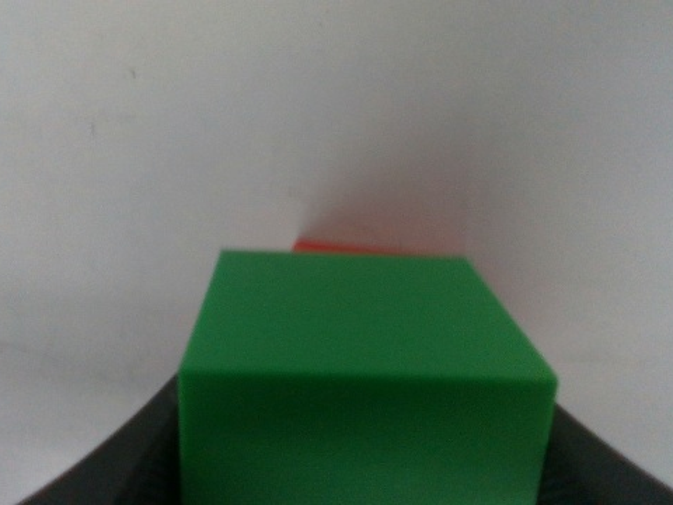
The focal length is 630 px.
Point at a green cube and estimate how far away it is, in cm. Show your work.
Position in the image: (368, 379)
Edge pixels: (178, 377), (554, 377)
Span in the image = 554 − 178 = 376 px
Actual span ≈ 5.4 cm
Depth = focal length × actual span ÷ span in the image = 630 × 5.4 ÷ 376 = 9.0 cm
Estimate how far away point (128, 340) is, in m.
0.186
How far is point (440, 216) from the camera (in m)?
0.171
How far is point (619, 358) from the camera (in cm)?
17.6
